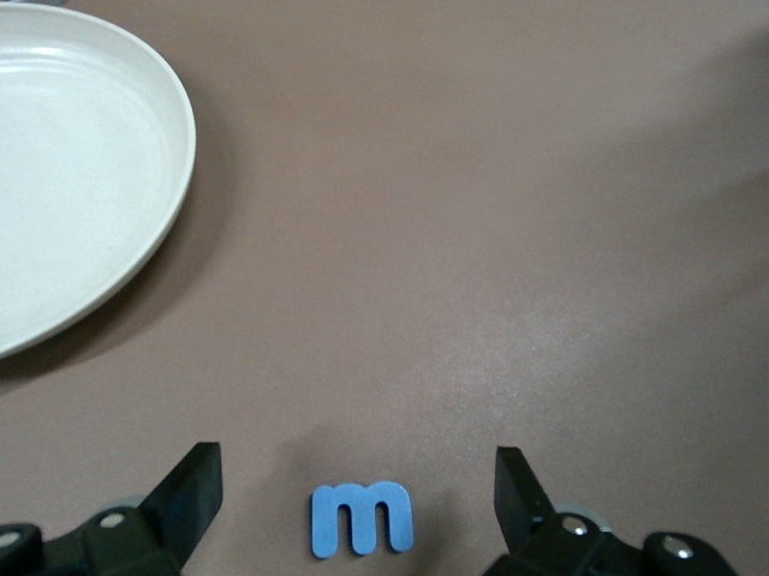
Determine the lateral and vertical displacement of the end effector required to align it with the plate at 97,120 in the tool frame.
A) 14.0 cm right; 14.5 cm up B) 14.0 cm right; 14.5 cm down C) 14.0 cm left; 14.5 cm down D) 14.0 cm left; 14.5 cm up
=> D)
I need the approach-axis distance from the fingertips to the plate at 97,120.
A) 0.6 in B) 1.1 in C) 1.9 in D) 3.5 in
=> D)
